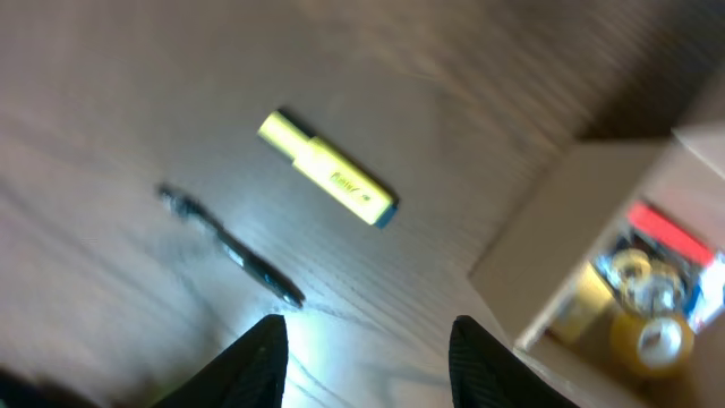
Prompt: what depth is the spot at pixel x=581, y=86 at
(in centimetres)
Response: 27.2 centimetres, roughly.

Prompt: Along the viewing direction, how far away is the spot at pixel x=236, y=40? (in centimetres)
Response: Maybe 26.3 centimetres.

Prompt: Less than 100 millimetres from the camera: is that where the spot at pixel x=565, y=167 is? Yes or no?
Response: no

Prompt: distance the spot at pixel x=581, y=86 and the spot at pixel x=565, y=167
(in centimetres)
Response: I get 6.1 centimetres.

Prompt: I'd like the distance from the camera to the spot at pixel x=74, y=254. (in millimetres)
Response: Close to 290 millimetres.

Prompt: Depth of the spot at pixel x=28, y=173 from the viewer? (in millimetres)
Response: Maybe 278 millimetres.

